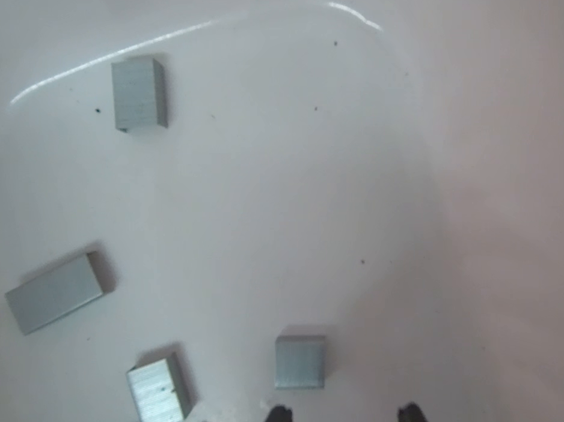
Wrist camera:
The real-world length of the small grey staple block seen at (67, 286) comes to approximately 1 inch.
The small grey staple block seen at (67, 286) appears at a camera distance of 5 inches.
